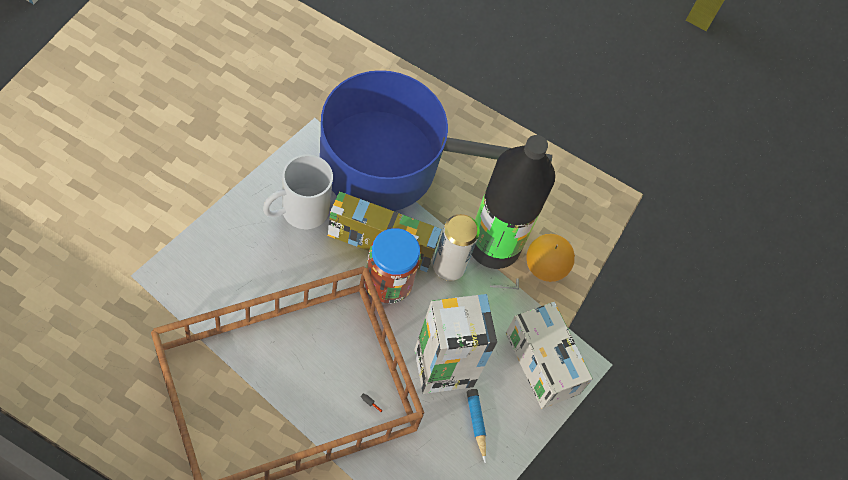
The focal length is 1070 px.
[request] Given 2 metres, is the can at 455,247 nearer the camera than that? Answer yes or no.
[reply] Yes.
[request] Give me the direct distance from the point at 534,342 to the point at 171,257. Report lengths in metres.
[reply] 0.57 metres.
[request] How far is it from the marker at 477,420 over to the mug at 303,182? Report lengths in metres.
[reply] 0.47 metres.
